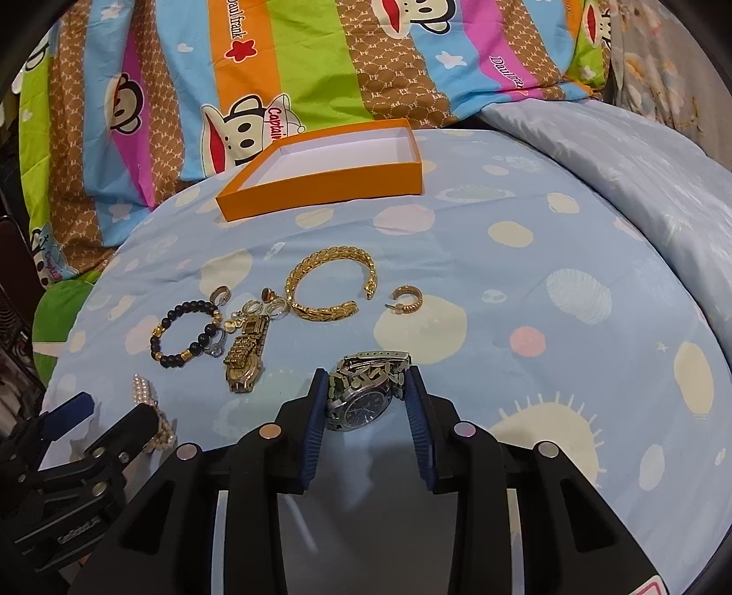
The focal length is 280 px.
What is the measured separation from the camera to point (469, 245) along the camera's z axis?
18.5 cm

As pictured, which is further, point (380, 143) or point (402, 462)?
point (380, 143)

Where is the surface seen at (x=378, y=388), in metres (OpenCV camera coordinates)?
(0.004, 0.033, 0.112)

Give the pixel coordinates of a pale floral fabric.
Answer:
(659, 87)

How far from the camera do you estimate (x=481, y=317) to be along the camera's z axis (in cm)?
14.5

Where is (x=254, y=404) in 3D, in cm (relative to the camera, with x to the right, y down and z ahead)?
(-5.9, 5.0, 13.3)

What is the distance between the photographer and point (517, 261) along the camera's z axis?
0.17m

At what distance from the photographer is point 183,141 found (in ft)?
1.44

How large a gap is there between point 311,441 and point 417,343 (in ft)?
0.26

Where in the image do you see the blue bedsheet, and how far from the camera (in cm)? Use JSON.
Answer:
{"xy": [549, 275], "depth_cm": 15.5}

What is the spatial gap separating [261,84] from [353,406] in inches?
23.53

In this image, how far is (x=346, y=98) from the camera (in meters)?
0.44

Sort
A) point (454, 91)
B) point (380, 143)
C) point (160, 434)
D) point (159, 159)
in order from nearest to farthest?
1. point (160, 434)
2. point (380, 143)
3. point (454, 91)
4. point (159, 159)

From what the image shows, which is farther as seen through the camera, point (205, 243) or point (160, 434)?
point (205, 243)

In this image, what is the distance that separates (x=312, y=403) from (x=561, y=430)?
0.355 ft

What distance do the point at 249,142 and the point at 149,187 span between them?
28.7 centimetres

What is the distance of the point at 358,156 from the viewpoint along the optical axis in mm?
332

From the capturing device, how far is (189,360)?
0.16 metres

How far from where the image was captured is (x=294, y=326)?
162mm
